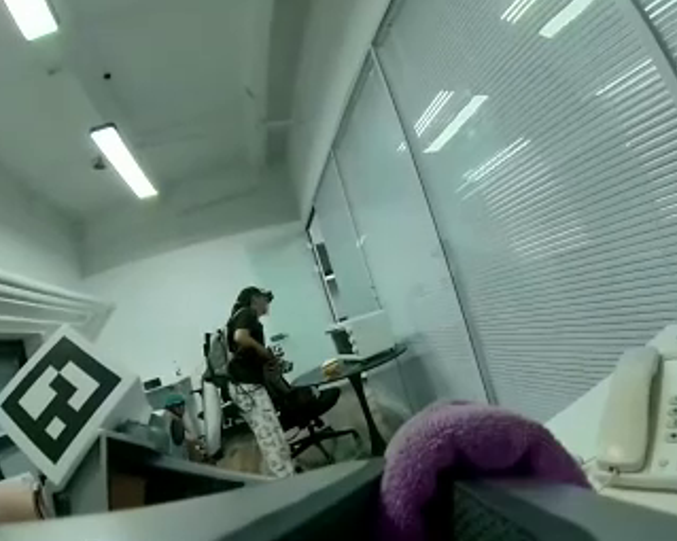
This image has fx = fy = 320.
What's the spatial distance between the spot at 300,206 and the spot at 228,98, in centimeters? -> around 170.8 cm
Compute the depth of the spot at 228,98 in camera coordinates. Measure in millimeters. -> around 3223 mm
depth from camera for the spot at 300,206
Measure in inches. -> around 177.4 in
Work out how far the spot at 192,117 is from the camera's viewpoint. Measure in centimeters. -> around 330.1 cm
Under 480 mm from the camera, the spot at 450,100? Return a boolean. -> false
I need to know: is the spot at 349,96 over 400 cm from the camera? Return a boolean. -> false
